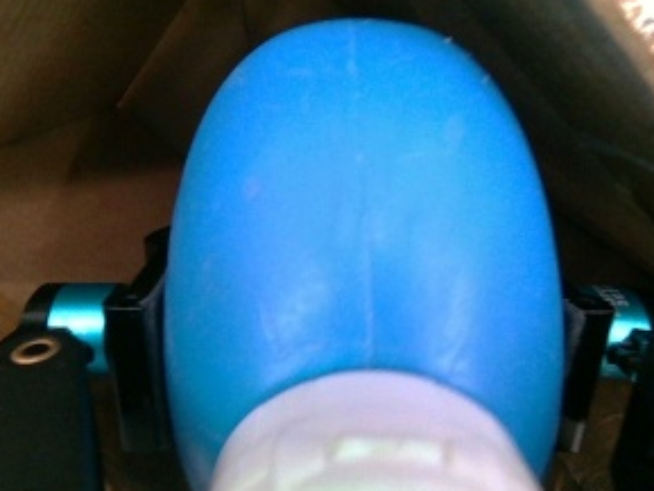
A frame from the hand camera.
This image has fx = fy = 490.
What's the depth of the surface at (184, 57) in this frame? 19.7 cm.
The surface at (630, 152) — depth? Looks like 7.4 cm.
Who's closer to the camera, the surface at (186, 44) or the surface at (19, 64)? The surface at (19, 64).
Give me the depth of the surface at (304, 14). Maybe 19.3 cm.
What depth does the camera see the surface at (80, 315) at? Somewhere near 7.4 cm.
